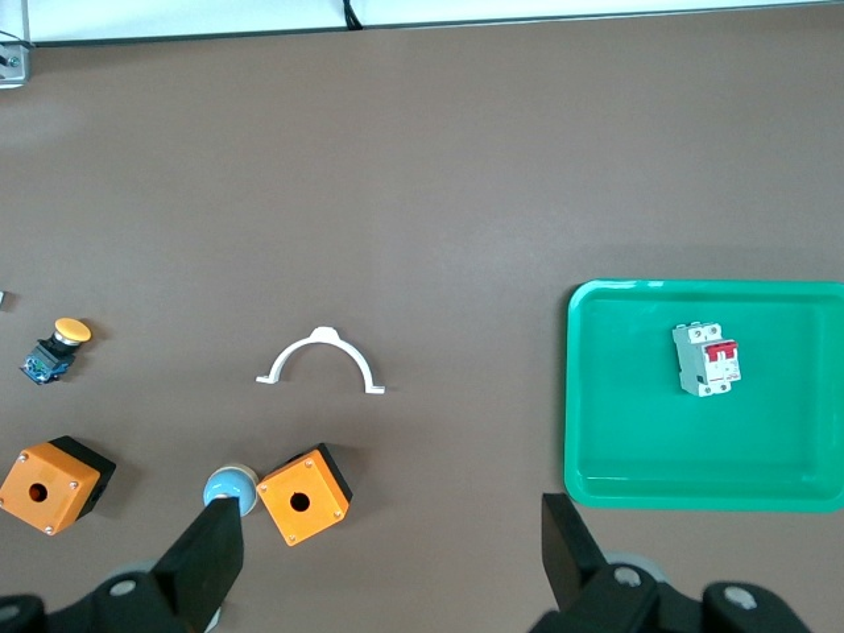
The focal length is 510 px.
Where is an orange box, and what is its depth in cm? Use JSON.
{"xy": [306, 495], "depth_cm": 55.8}
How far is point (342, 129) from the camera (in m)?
0.605
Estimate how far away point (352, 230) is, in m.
0.609
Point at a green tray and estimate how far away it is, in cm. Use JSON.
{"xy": [649, 445], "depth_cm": 60.7}
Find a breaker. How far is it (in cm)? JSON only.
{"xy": [707, 355], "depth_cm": 53.3}
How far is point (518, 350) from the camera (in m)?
0.609
